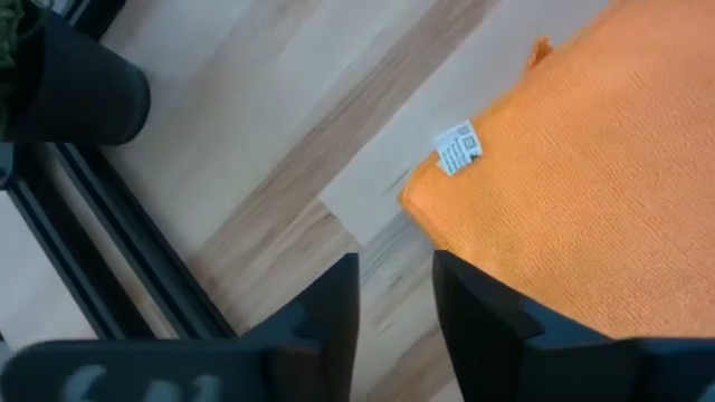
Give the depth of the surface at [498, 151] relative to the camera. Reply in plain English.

Close to 17.9cm.

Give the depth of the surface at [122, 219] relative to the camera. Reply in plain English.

Close to 25.0cm.

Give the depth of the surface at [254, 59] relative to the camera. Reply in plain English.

Close to 24.3cm.

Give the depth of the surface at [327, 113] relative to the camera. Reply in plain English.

Close to 22.5cm.

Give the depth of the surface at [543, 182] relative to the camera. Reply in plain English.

Close to 17.8cm.

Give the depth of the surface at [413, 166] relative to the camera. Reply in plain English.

Close to 20.8cm.

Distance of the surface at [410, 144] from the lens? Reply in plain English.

Estimated at 20.9cm.

